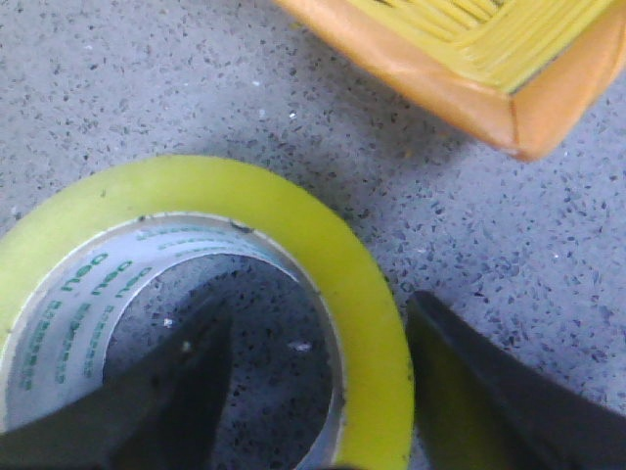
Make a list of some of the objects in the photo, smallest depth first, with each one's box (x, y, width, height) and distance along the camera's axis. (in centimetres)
orange and yellow basket: [277, 0, 349, 161]; 10.9 cm
yellow tape roll: [0, 156, 413, 314]; 11.3 cm

